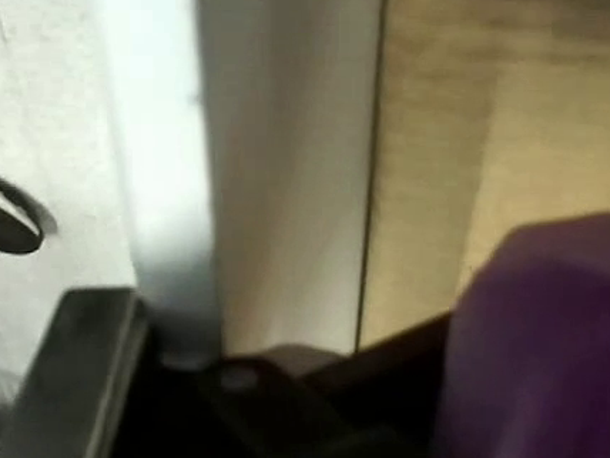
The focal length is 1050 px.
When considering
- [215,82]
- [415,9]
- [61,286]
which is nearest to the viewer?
[215,82]

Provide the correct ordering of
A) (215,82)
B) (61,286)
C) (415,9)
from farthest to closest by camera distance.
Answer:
(61,286), (415,9), (215,82)

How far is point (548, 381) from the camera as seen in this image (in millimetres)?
108

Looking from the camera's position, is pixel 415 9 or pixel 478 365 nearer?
pixel 478 365

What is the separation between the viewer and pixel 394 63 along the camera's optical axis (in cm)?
17.8

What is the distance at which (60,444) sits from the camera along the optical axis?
107 mm

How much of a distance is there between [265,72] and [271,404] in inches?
1.46

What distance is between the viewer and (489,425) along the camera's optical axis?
108mm

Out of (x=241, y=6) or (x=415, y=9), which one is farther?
(x=415, y=9)

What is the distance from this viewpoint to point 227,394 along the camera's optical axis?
0.123 m

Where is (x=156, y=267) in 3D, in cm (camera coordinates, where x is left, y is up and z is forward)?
(1.7, -0.4, 12.0)

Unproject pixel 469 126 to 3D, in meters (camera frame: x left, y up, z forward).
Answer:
(-0.030, 0.019, 0.186)

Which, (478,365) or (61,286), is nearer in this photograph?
(478,365)

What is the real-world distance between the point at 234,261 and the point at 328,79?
0.118ft

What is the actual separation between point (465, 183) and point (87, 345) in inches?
3.76

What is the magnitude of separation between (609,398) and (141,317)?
55 mm

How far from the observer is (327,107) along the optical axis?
5.84 inches

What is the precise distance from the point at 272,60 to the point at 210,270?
0.96 inches

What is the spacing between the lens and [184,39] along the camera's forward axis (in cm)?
9.3

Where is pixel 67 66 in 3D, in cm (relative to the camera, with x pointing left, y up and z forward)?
(21.9, 15.2, 98.5)

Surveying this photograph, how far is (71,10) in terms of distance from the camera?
3.043ft

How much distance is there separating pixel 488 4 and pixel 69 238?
1079mm

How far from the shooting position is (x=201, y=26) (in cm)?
9.2
